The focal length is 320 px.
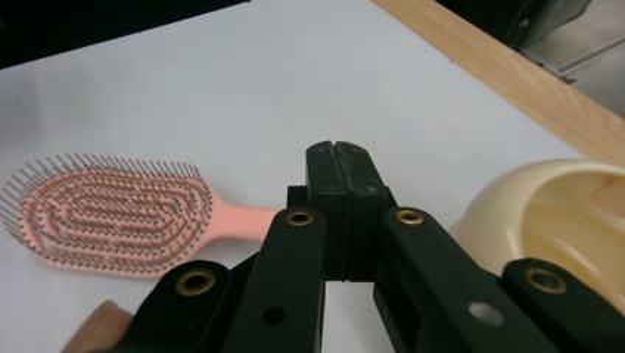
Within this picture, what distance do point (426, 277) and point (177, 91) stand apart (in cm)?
28.4

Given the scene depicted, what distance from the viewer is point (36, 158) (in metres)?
0.242

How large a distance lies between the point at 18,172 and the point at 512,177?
1.028 ft

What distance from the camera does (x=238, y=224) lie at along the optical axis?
19.0 cm

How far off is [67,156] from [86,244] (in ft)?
0.289

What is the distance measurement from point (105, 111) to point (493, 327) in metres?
0.312

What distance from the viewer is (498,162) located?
0.246 meters

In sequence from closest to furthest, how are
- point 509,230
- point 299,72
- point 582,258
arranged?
point 509,230 → point 582,258 → point 299,72

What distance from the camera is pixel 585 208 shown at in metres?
0.141

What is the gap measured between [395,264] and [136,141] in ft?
0.808

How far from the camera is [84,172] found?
0.713 ft

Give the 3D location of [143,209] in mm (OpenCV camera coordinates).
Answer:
(-108, 21, 205)

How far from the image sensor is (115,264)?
192 millimetres

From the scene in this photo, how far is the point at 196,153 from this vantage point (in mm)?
247

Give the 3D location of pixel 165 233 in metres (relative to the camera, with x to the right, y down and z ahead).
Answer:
(-0.090, 0.035, 0.196)

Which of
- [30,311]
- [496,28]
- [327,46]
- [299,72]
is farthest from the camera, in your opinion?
[496,28]

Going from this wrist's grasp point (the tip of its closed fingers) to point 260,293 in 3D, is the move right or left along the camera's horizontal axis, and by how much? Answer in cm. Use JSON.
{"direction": "left", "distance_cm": 1.7}

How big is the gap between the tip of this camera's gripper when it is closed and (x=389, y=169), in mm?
138

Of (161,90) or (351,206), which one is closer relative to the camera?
(351,206)

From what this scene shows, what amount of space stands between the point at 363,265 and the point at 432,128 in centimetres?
21.0

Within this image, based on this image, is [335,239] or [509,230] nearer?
[335,239]

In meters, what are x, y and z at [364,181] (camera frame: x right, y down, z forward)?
(0.014, 0.001, 0.087)

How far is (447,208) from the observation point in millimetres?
223

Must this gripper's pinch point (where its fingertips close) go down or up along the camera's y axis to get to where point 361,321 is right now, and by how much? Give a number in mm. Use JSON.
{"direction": "down", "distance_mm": 76}

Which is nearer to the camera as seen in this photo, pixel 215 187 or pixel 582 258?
pixel 582 258

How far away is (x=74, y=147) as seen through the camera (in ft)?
0.813

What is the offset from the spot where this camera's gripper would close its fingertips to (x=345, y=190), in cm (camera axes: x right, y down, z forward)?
(0.0, -0.3, -2.9)
